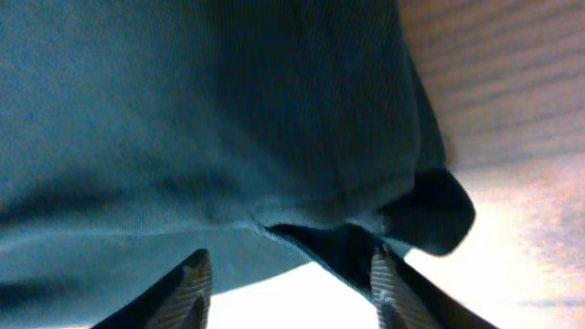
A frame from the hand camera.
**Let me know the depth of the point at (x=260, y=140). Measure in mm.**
93 mm

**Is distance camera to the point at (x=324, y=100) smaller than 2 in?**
no

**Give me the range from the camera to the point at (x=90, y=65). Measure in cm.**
9.5 cm

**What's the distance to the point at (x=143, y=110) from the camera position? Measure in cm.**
10.1 cm

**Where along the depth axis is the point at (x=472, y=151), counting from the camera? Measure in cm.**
9.1 cm

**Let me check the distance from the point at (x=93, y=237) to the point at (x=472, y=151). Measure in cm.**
16.2 cm

